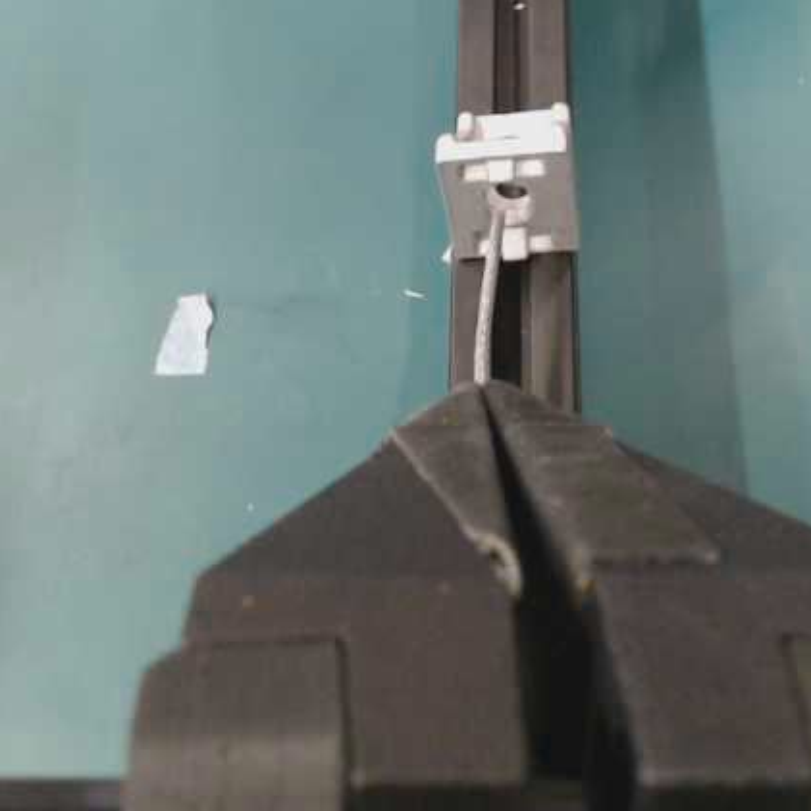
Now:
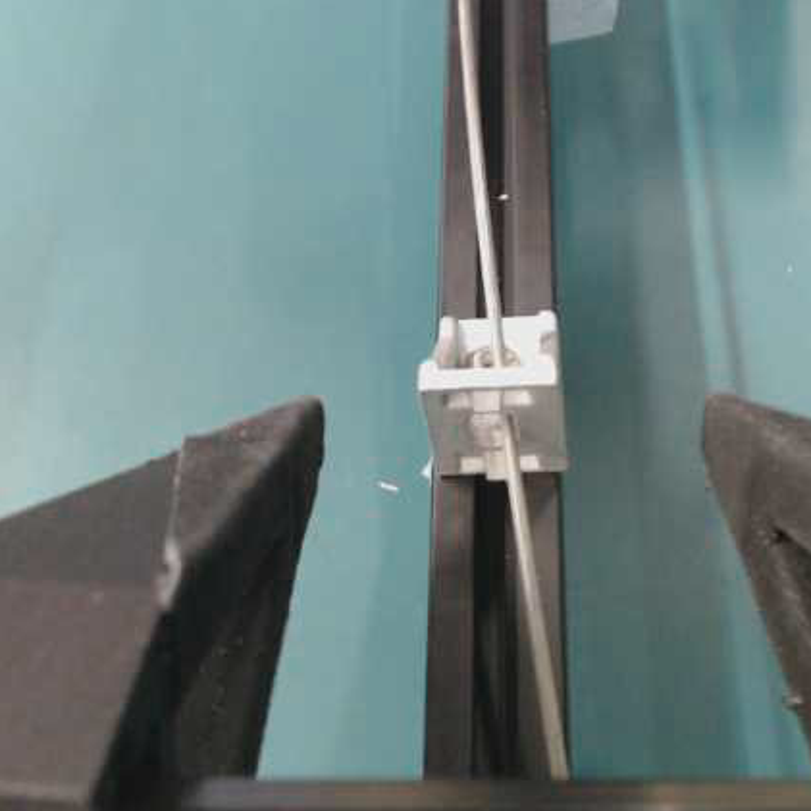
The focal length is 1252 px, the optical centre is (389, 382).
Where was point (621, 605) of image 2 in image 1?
[636, 396]
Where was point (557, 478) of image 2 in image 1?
[571, 257]
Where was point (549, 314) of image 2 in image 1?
[563, 107]
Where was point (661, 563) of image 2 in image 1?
[675, 356]
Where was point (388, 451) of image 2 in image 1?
[412, 263]
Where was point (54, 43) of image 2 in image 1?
out of view
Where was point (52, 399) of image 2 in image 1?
[92, 225]
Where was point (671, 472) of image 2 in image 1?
[685, 274]
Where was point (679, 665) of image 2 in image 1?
[690, 448]
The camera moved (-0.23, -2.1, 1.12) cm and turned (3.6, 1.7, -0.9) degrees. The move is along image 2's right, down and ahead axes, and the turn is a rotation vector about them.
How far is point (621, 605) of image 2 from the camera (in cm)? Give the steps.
Match in image 1: (636, 396)
Lens distortion: small
With the camera's turn undone = (636, 396) rotated by (-3.6, -1.7, 0.9) degrees = (597, 478)
Shift in y = 478 − 605 = -127 px
Pixels from centre = 478 − 382 = 96 px
Depth = (focal length × move down − pixels from centre × move ahead) / shift = (1252 × (-2.1) − 96 × 1.12) / (-127) = (-2629.2 − 107.52) / (-127) = -2736.72 / (-127) = 21.5 cm
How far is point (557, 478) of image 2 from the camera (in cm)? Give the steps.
Match in image 1: (571, 257)
Lens distortion: small
With the camera's turn undone = (571, 257) rotated by (-3.6, -1.7, 0.9) degrees = (534, 339)
Shift in y = 339 − 478 = -139 px
Pixels from centre = 339 − 382 = -43 px
Depth = (focal length × move down − pixels from centre × move ahead) / shift = (1252 × (-2.1) − (-43) × 1.12) / (-139) = (-2629.2 − (-48.16)) / (-139) = -2581.04 / (-139) = 18.6 cm
